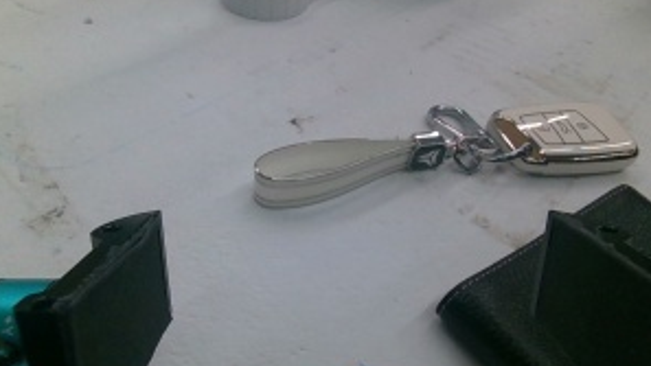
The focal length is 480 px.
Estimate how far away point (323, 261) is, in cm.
18.8
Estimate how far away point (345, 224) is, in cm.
20.1
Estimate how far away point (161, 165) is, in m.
0.215
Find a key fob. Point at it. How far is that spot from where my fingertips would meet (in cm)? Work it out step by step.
Where the fingertips would meet: at (349, 264), depth ≈ 11.4 cm
Key fob: at (577, 141), depth ≈ 22.5 cm
Ahead = object depth − fingertip depth = 22.5 − 11.4 = 11.1 cm
Right of the fingertips ≈ 11.8 cm
Down from the fingertips ≈ -5.1 cm
Total distance = √(ahead² + right² + down²) = √(11.1² + 11.8² + (-5.1)²) = 17.0 cm
